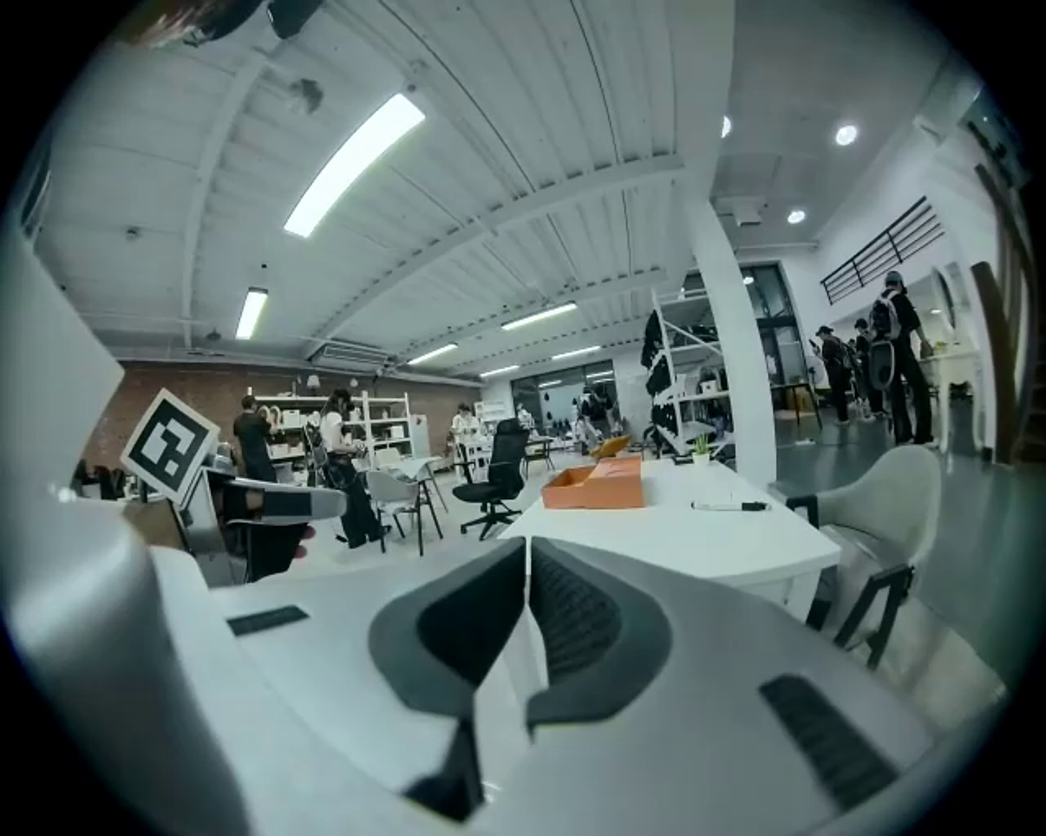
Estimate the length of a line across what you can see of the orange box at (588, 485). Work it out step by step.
True span: about 25.1 cm
Opposite edges: (544, 488), (642, 482)
Span in pixels = sqrt((642 - 544)^2 + (488 - 482)^2) = 98 px
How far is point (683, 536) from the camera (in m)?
0.38
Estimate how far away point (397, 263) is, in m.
2.35
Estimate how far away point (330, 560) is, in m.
1.79
